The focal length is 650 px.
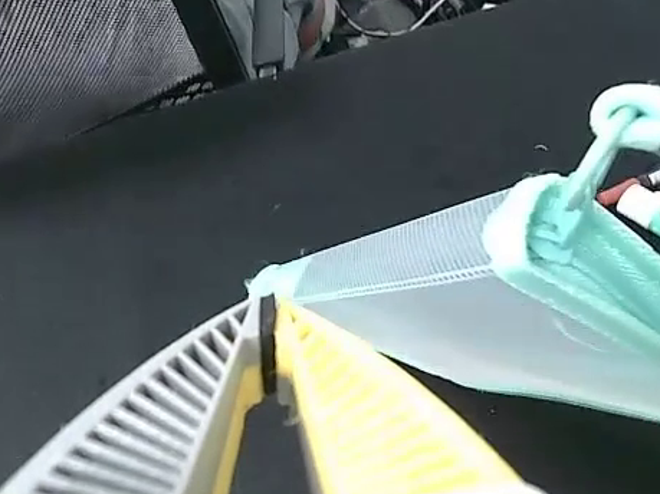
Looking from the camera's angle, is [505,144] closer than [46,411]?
No

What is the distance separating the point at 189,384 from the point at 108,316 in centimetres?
34.6

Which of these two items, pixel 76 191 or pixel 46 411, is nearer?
pixel 46 411

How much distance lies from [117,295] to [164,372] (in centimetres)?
34.9

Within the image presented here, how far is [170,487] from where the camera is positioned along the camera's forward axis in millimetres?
81

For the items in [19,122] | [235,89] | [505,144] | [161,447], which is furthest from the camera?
[19,122]

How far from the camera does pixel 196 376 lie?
0.101 m

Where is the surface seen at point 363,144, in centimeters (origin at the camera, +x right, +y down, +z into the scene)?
(2.4, -7.5, 47.7)

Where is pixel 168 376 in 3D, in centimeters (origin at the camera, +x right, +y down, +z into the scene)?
(-2.5, 2.0, 10.0)

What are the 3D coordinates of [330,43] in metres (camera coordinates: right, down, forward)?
(0.000, -0.526, 1.665)

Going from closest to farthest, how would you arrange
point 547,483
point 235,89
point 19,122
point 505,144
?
point 547,483 < point 505,144 < point 235,89 < point 19,122

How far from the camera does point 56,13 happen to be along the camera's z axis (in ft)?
1.773

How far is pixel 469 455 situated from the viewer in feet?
0.287

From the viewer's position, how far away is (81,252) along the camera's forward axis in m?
0.457

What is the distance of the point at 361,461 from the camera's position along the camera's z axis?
0.089 m

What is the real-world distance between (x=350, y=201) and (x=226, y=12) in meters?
0.579

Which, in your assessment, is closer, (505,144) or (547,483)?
(547,483)

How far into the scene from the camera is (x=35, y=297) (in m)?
0.439

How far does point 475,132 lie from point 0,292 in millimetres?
350

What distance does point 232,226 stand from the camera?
45.0cm

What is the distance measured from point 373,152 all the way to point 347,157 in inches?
0.74

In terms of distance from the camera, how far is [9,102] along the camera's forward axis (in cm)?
62.6
